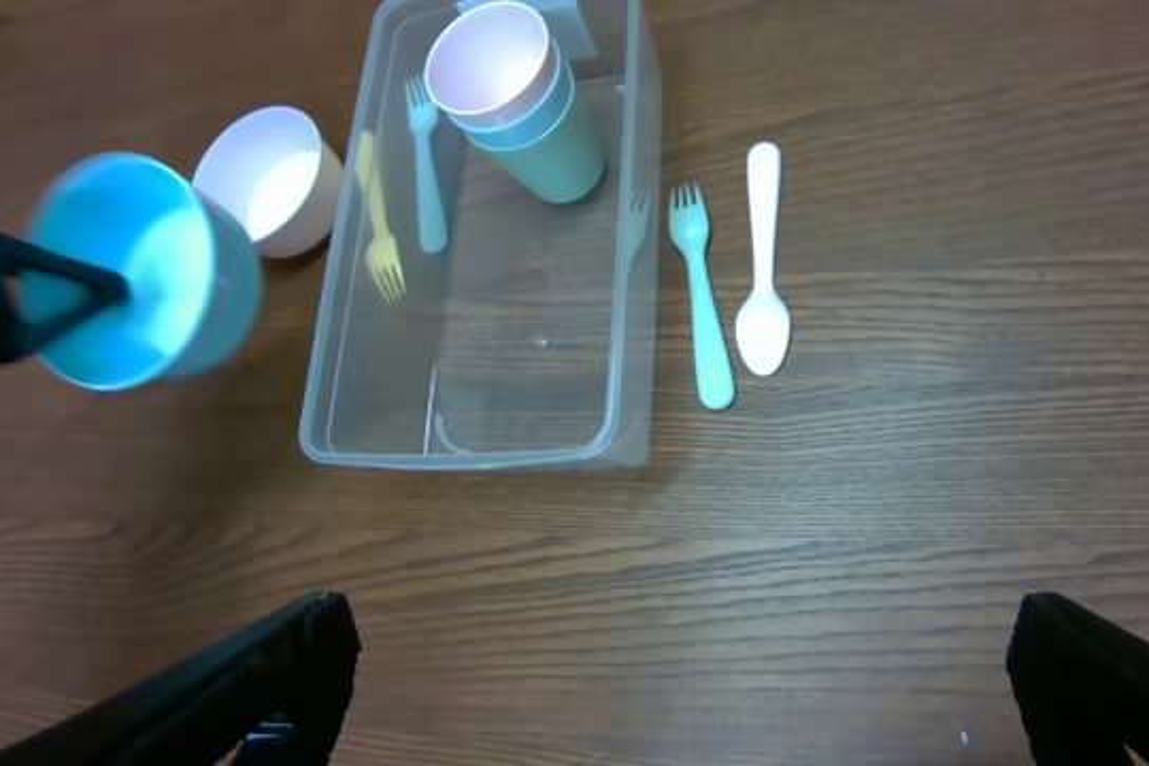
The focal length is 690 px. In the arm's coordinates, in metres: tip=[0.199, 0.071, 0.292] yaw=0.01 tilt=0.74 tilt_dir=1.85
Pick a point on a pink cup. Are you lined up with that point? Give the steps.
Pink cup: at (492, 64)
Where the gripper would land if lowered vertically: (806, 590)
Gap right in the picture ≈ -0.158 m
Gap up in the picture ≈ 0.289 m
Picture right, in the arm's axes = (cos(yaw), sin(yaw)) = (cos(0.01), sin(0.01)) = (1.000, 0.010)
Picture up, in the arm's axes = (-sin(yaw), cos(yaw)) = (-0.010, 1.000)
Move = gap right × picture right + gap up × picture up = -0.158 × (1.000, 0.010) + 0.289 × (-0.010, 1.000) = (-0.161, 0.287) m
New position = tip + move = (0.199, 0.071) + (-0.161, 0.287) = (0.038, 0.358) m
Distance to move = √((-0.161)² + 0.287²) = 0.329 m
Lined up (within 0.02 m)? 0.329 ≥ 0.02, so no
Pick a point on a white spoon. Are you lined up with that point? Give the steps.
White spoon: at (760, 320)
Where the gripper would land if lowered vertically: (806, 590)
Gap right in the picture ≈ -0.021 m
Gap up in the picture ≈ 0.160 m
Picture right, in the arm's axes = (cos(yaw), sin(yaw)) = (cos(0.01), sin(0.01)) = (1.000, 0.010)
Picture up, in the arm's axes = (-sin(yaw), cos(yaw)) = (-0.010, 1.000)
Move = gap right × picture right + gap up × picture up = -0.021 × (1.000, 0.010) + 0.160 × (-0.010, 1.000) = (-0.023, 0.160) m
New position = tip + move = (0.199, 0.071) + (-0.023, 0.160) = (0.176, 0.231) m
Distance to move = √((-0.023)² + 0.160²) = 0.162 m
Lined up (within 0.02 m)? 0.162 ≥ 0.02, so no
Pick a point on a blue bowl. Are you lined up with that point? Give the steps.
Blue bowl: at (122, 220)
Where the gripper would land if lowered vertically: (806, 590)
Gap right in the picture ≈ -0.355 m
Gap up in the picture ≈ 0.195 m
Picture right, in the arm's axes = (cos(yaw), sin(yaw)) = (cos(0.01), sin(0.01)) = (1.000, 0.010)
Picture up, in the arm's axes = (-sin(yaw), cos(yaw)) = (-0.010, 1.000)
Move = gap right × picture right + gap up × picture up = -0.355 × (1.000, 0.010) + 0.195 × (-0.010, 1.000) = (-0.357, 0.191) m
New position = tip + move = (0.199, 0.071) + (-0.357, 0.191) = (-0.158, 0.262) m
Distance to move = √((-0.357)² + 0.191²) = 0.405 m
Lined up (within 0.02 m)? 0.405 ≥ 0.02, so no
